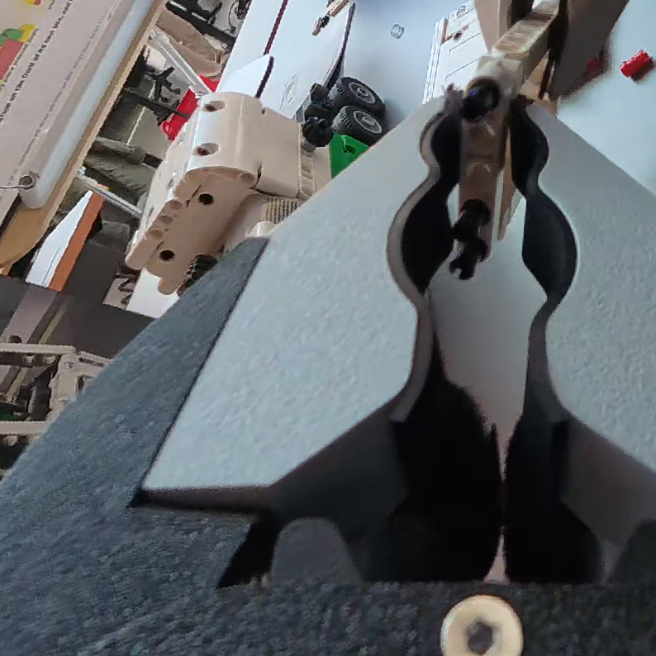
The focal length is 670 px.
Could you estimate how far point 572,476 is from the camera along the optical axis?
7.3 cm

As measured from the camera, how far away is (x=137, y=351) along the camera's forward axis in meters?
0.088

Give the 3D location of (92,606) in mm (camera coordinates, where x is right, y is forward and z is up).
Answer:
(-17, 68, -21)

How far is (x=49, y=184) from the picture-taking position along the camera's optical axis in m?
0.572

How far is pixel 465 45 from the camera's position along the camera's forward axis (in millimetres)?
278

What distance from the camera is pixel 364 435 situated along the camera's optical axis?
73 mm

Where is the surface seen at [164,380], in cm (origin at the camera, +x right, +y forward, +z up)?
(-1.7, 8.4, -0.4)

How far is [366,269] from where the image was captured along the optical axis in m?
0.092

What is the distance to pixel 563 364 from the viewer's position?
2.96 inches

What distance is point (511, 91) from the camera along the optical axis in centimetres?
10.9

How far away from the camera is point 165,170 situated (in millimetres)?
291
